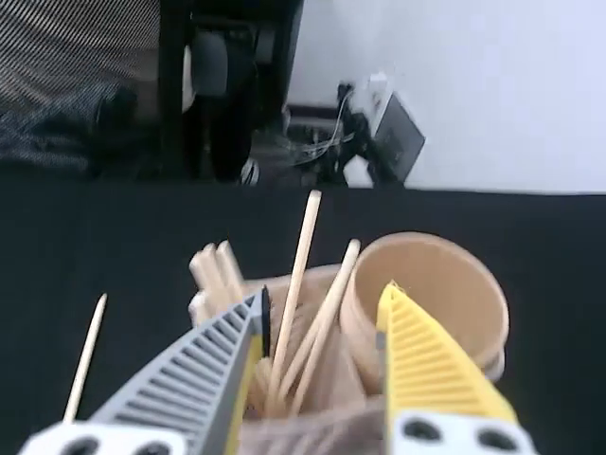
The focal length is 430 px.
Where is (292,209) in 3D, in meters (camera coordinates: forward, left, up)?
(0.492, 0.001, 0.014)

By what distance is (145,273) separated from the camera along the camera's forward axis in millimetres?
399

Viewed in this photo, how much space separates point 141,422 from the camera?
3.07 inches

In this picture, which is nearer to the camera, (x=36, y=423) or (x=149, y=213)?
(x=36, y=423)

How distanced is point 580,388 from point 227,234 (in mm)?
367

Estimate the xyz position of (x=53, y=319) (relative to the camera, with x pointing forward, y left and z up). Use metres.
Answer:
(0.354, 0.196, -0.080)

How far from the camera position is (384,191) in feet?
1.79

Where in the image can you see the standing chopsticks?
(295, 278)

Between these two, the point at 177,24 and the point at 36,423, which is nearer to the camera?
the point at 36,423

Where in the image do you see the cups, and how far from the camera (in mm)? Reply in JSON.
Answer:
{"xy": [436, 284], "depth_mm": 246}

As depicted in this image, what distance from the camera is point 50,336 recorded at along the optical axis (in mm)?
344

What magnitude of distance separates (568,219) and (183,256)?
49.7 cm

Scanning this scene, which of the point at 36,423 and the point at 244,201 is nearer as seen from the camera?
the point at 36,423

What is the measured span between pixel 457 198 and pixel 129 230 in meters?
0.40

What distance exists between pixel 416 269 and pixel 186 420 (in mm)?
190

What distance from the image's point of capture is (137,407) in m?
0.08

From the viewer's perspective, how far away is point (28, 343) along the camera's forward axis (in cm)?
33.8

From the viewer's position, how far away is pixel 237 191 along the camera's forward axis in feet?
1.62

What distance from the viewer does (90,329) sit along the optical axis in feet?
1.16
